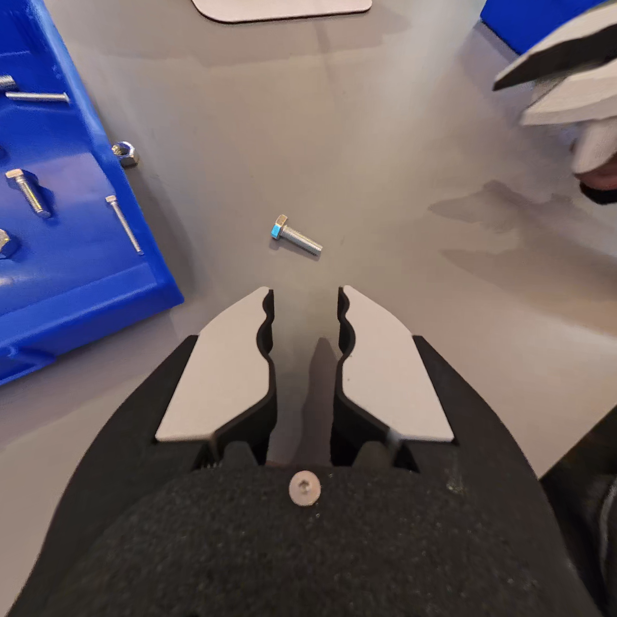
pixel [601, 566] observed depth	0.19 m.
distant one of pixel [302, 74], pixel [502, 476]	Pixel [302, 74].
pixel [302, 74] to pixel [278, 152] dist	0.12 m.
nearer the camera, pixel [261, 13] or pixel [544, 228]	Pixel [544, 228].
